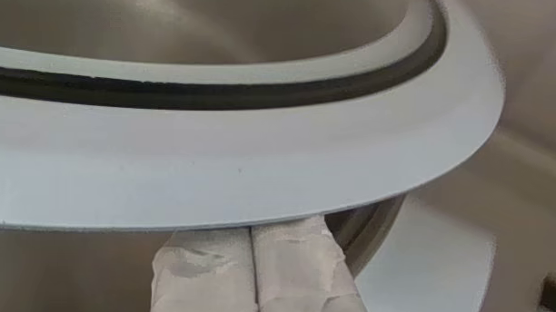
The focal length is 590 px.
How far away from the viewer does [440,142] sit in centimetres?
12.8

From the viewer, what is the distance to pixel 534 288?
0.37 metres

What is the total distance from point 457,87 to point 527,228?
298 mm

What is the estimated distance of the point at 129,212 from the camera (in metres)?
0.09

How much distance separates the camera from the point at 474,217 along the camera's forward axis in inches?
15.89

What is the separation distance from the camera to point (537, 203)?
427 millimetres

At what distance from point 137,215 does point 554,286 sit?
13.89 inches

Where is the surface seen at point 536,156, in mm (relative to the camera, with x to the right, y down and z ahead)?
(171, 1, 419)

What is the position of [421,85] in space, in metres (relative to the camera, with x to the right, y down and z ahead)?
(0.031, -0.015, 0.136)

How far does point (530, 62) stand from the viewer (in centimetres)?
39.3

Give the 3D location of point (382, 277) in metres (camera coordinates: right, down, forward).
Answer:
(0.036, 0.043, 0.211)

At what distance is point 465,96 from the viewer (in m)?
0.14

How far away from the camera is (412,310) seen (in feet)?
0.68

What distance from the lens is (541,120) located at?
0.41 m
